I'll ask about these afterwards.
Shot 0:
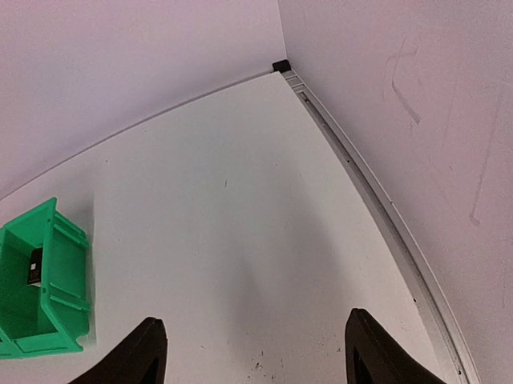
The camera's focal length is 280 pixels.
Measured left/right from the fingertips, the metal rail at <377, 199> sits 0.141 m right.
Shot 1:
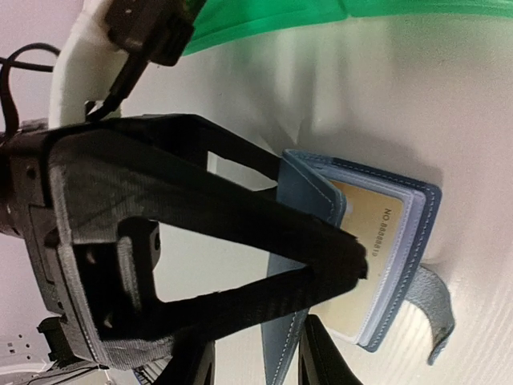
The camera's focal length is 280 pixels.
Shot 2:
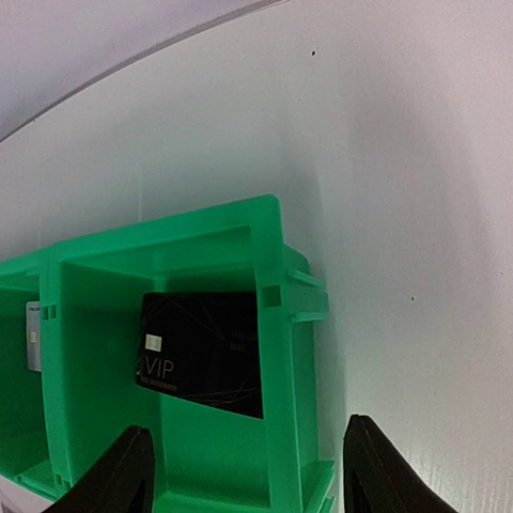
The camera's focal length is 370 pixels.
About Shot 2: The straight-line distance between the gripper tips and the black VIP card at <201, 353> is 0.090 m.
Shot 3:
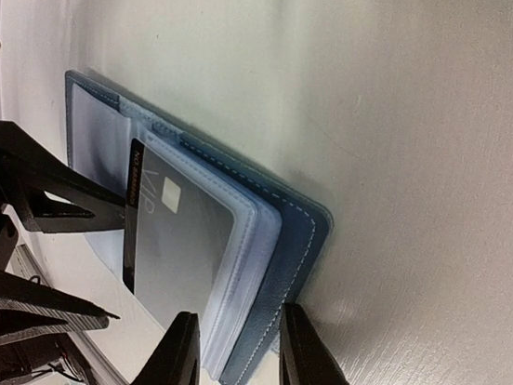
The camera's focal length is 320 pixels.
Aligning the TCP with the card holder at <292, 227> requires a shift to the right.
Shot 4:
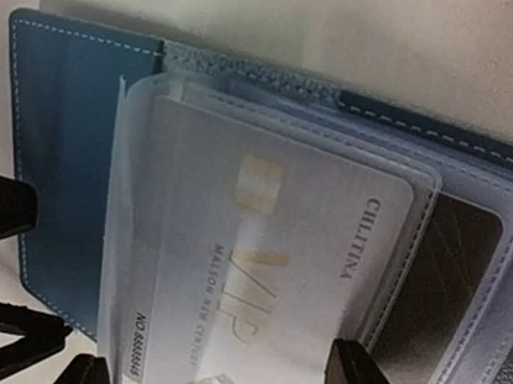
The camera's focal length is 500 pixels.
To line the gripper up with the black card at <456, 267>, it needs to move 0.046 m right.
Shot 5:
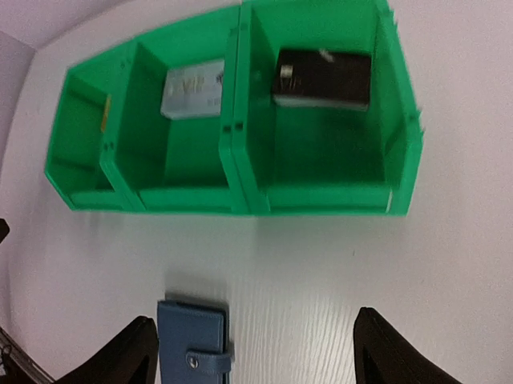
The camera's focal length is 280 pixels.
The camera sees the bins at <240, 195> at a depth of 0.204 m.
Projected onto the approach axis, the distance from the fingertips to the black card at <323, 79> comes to 0.174 m.
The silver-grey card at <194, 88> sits 0.229 m from the gripper's fingertips.
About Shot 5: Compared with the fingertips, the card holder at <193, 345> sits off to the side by 0.053 m left.
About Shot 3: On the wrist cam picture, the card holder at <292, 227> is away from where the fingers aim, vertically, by 0.035 m up.
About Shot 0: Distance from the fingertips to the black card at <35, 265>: 0.361 m.
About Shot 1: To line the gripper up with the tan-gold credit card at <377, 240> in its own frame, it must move 0.012 m up.
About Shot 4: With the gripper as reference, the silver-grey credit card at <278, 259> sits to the right.
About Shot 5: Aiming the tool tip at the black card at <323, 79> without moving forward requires 0.064 m right and 0.079 m up.
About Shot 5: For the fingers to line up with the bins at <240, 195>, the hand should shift 0.005 m left.
